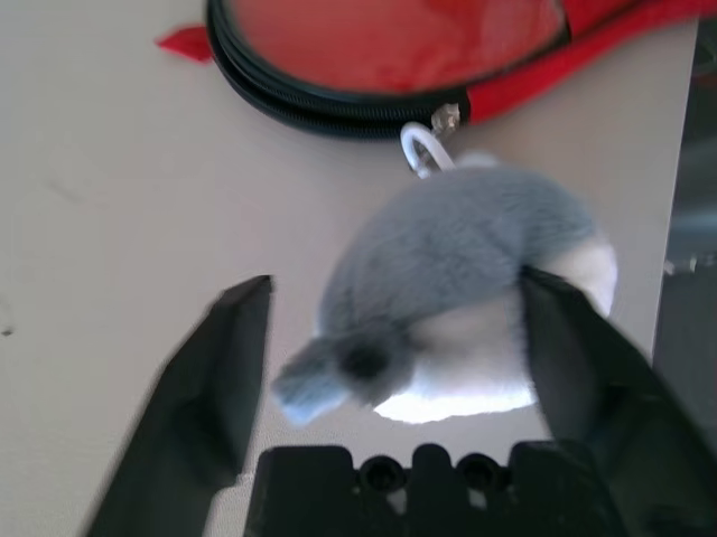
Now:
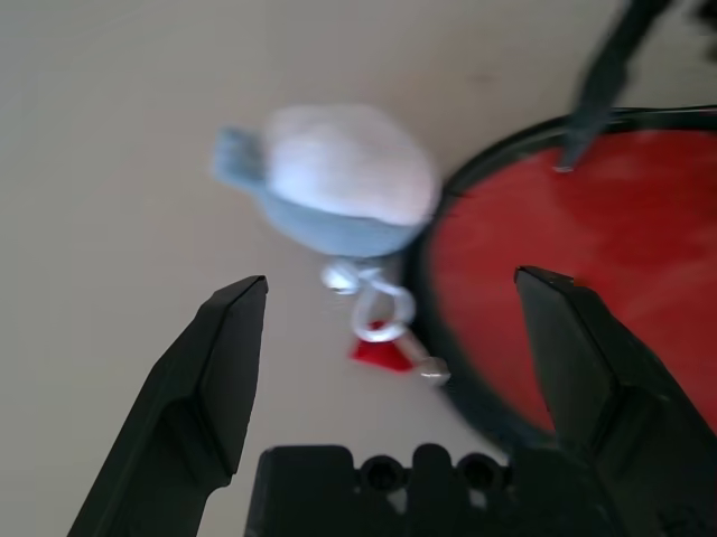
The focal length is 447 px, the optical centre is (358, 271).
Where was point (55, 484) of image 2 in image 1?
out of view
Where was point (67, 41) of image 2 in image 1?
out of view
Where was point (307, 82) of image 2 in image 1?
out of view
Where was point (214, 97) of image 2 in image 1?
out of view
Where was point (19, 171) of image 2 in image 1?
out of view
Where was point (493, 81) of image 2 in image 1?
out of view
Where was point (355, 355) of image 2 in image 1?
[159, 44]
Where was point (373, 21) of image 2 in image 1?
out of view
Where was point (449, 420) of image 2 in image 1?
[228, 88]
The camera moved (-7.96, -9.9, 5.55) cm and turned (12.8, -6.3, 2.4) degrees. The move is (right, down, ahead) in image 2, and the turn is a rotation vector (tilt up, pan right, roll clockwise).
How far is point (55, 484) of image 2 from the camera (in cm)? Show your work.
Match in image 1: out of view, so can't triangulate
Depth ≈ 19.7 cm
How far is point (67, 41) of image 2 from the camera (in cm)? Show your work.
Match in image 1: out of view, so can't triangulate
Depth ≈ 44.8 cm
